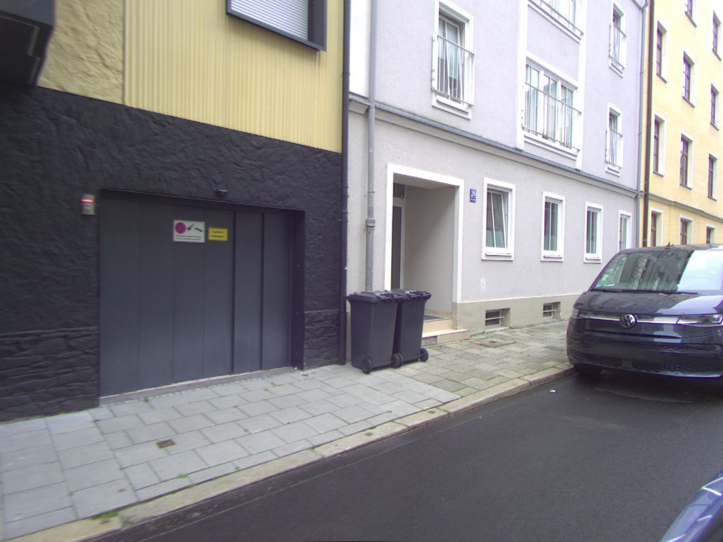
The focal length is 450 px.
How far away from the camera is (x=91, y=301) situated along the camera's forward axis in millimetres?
4477

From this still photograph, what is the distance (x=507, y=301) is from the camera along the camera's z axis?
31.4ft

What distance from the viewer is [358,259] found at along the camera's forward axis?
685 centimetres

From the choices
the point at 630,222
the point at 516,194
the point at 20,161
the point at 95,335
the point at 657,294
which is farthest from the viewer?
the point at 630,222

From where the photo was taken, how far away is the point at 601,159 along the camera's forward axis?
41.4ft

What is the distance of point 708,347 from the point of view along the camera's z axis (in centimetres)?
508

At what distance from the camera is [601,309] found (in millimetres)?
5913

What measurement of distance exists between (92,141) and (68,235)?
94 centimetres

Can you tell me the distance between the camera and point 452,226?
867 cm

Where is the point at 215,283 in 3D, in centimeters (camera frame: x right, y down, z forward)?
(-186, 16, 572)

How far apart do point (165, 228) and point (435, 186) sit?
17.7 ft

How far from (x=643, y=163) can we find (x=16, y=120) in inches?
638

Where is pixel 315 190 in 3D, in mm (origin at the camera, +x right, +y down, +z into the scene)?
(-644, -1076, 6235)

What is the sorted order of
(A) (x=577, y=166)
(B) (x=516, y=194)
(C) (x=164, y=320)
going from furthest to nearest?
1. (A) (x=577, y=166)
2. (B) (x=516, y=194)
3. (C) (x=164, y=320)

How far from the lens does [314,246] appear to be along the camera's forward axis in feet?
20.6

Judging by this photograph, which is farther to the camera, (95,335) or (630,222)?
(630,222)

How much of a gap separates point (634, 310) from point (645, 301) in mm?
649

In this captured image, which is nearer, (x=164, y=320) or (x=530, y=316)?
(x=164, y=320)

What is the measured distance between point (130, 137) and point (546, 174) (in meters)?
9.05

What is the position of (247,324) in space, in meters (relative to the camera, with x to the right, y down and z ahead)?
(-1.53, 0.70, 6.01)

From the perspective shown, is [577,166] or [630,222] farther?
[630,222]

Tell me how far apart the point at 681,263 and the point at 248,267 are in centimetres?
739

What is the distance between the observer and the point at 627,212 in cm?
1416
